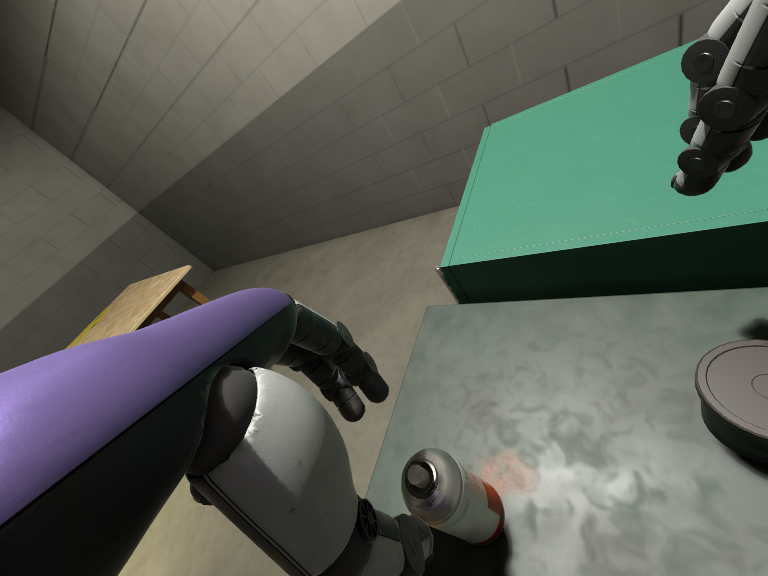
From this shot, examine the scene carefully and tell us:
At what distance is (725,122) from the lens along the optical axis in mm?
183

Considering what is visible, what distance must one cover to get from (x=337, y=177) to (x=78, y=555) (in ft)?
8.69

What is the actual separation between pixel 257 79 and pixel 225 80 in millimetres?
279

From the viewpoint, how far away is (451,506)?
27.3 cm

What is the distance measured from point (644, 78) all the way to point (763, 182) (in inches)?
15.11

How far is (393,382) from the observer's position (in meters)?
1.60

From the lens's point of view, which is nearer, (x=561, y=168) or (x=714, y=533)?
(x=714, y=533)

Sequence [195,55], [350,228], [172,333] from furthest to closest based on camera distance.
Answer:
[350,228]
[195,55]
[172,333]

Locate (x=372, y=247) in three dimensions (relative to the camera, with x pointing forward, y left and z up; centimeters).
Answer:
(263.3, 9.8, 34.5)

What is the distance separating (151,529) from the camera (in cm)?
187.6

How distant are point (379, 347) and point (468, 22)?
5.615ft

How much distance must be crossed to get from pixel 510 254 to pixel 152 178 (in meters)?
4.20

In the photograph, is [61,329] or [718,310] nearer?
[718,310]

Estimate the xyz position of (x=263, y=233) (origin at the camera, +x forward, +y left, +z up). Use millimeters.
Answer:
(3546, 1382, 625)

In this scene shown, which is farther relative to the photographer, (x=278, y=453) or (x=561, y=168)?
(x=561, y=168)

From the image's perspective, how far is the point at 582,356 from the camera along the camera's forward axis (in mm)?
419

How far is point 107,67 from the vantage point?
2426mm

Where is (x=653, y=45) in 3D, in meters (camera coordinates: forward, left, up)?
(1.331, -1.160, 1.044)

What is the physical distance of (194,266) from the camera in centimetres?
468.7

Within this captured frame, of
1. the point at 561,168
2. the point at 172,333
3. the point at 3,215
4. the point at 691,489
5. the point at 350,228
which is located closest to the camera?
the point at 172,333

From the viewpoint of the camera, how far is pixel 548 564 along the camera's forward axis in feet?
1.02

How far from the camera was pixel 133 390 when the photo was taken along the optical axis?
8.4cm

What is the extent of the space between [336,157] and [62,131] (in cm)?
329.1
